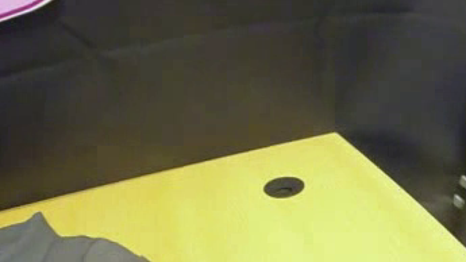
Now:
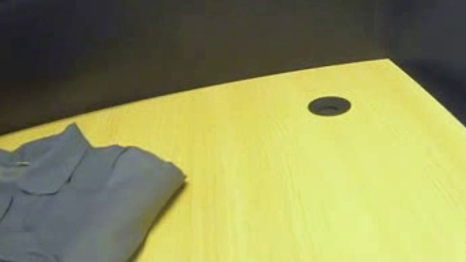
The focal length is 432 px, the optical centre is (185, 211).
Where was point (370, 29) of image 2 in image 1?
[320, 105]
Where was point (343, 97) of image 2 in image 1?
[296, 177]
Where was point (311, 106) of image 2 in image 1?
[266, 187]
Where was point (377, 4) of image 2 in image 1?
[325, 81]
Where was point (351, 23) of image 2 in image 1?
[302, 101]
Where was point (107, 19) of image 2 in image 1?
[68, 106]
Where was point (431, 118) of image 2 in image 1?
[381, 191]
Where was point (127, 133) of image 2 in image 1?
[92, 222]
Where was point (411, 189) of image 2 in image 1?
out of view
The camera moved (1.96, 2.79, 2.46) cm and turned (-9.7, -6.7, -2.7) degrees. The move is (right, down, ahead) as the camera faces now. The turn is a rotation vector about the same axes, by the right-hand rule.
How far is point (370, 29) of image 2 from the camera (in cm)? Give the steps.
In image 1: (320, 105)
Lens distortion: too large to triangulate
Depth ≈ 58.6 cm
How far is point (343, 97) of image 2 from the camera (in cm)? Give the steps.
In image 1: (296, 177)
Lens distortion: too large to triangulate
Depth ≈ 55.4 cm
